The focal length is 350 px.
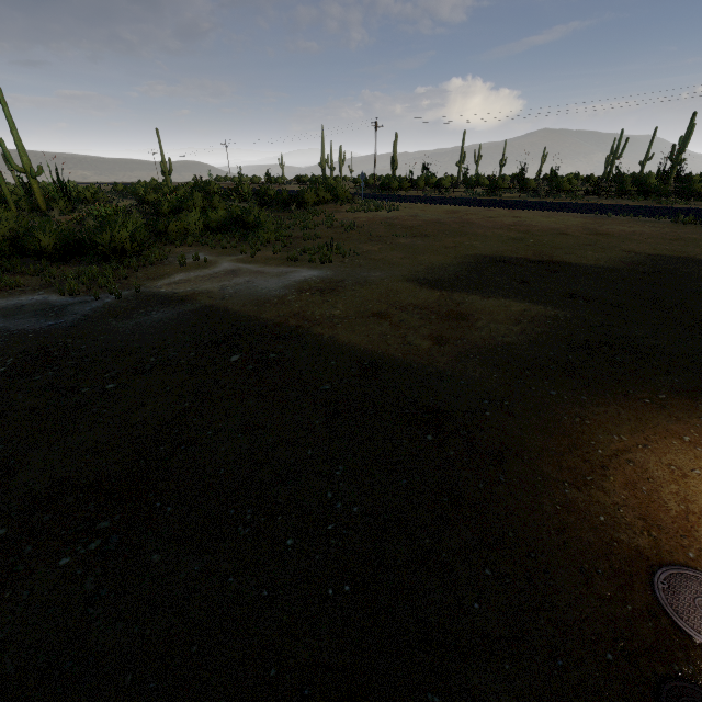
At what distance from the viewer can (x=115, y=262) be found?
13.6 m

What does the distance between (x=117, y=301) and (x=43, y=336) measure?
247cm

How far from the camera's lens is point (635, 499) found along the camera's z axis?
3543mm

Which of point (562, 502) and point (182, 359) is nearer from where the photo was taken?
point (562, 502)

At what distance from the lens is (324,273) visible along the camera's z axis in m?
12.2

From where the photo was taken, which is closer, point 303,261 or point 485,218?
point 303,261

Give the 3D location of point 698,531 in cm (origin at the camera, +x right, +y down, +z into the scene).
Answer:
(316, 164, 320)

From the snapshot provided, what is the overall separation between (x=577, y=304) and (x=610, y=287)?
2085 mm

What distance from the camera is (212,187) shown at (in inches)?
1730

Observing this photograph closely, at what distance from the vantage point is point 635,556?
9.88 ft

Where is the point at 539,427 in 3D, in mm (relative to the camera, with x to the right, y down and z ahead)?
(2485, 1007, 4637)

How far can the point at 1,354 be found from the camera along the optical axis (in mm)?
6930

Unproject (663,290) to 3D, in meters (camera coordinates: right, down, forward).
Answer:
(8.69, -1.70, 9.77)

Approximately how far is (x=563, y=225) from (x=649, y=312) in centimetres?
1375

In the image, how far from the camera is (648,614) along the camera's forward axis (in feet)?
8.54

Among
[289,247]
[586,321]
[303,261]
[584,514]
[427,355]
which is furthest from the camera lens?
[289,247]

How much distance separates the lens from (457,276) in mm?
11281

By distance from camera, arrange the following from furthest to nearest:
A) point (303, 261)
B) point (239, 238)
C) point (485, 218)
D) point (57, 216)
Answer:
point (57, 216) → point (485, 218) → point (239, 238) → point (303, 261)

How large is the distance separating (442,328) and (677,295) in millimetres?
6836

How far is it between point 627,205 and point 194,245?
31.5 metres

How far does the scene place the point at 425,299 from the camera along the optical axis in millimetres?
9359

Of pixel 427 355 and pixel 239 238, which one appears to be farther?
pixel 239 238

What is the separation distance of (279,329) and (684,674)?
7.27m
